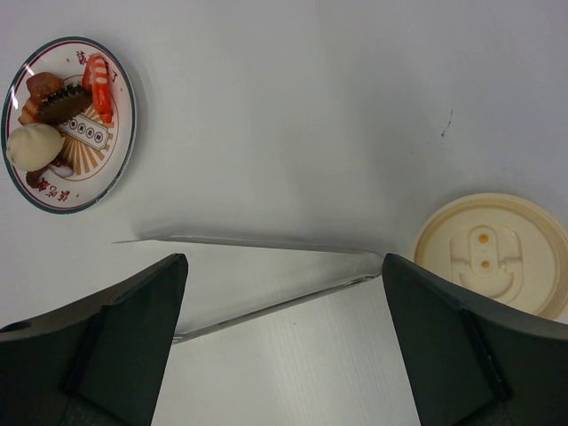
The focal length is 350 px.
(1) If someone slid the food seen at (x=42, y=84) farther out on the gripper's same side, would it move left or right as seen by the camera?
Options: right | left
Solution: left
(2) Suppose a coordinate system puts the lid seen at (x=495, y=244) at a higher x than the pale round slice seen at (x=34, y=144). Toward which image side, right or left, does x increase?
Options: left | right
Solution: right
(3) An instruction says 'move ___ from the pale round slice seen at (x=34, y=144) to reach the lid seen at (x=495, y=244)' in the camera's view. Which word would make it wrong, right or left?
Options: left | right
Solution: left
(4) Which way, right or left, should you tell someone standing in front of the camera and facing it to turn so the food seen at (x=42, y=84) is straight ahead?
Options: right | left
Solution: right
